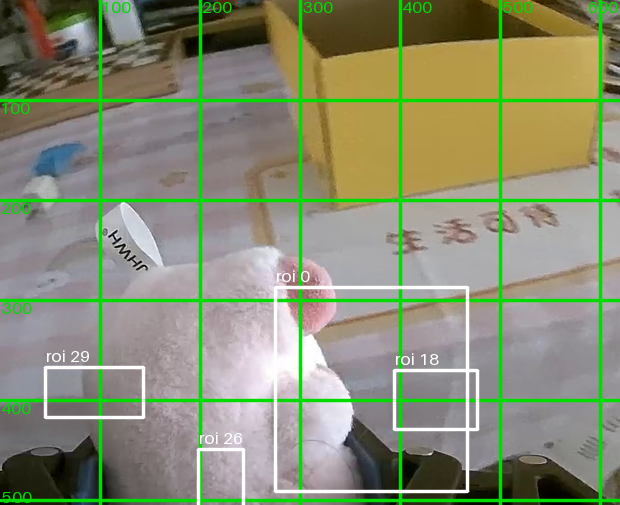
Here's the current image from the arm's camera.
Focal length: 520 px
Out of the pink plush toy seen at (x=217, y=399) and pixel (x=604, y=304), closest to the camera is the pink plush toy seen at (x=217, y=399).
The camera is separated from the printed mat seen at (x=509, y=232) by 13.9 inches.
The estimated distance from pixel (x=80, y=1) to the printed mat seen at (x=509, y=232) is 33.9 inches.
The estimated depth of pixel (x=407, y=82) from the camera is 13.0 inches.
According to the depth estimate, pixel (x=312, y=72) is 13.4 inches from the camera.
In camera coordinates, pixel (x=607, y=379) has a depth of 13.2 inches.
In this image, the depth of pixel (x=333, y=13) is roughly 19.3 inches.
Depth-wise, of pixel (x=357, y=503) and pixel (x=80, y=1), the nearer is pixel (x=357, y=503).
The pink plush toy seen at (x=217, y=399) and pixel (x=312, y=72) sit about 11.3 inches from each other.
